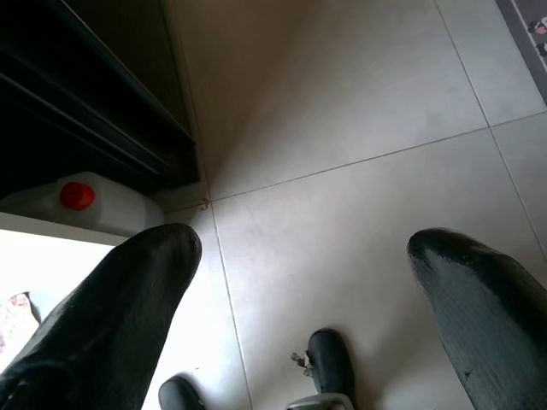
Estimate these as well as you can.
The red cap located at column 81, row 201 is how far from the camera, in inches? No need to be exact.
Roughly 19 in.

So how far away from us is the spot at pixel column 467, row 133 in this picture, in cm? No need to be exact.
It's 68 cm away.

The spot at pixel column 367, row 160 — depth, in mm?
About 697 mm from the camera.

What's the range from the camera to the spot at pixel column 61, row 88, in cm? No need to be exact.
I'd estimate 36 cm.

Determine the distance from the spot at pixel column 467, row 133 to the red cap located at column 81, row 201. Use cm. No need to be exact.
71 cm

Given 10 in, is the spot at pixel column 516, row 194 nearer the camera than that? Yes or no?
No.

